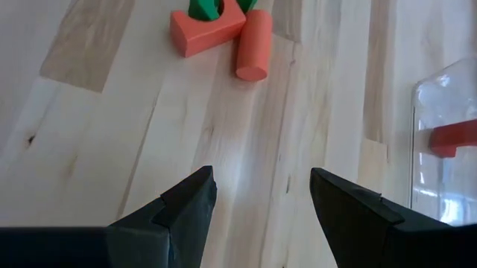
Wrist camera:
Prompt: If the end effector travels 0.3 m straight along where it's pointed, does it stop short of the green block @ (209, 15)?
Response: no

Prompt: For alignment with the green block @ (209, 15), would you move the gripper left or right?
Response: left

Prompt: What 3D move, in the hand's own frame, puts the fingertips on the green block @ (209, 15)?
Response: left by 0.039 m, then up by 0.081 m, then forward by 0.136 m

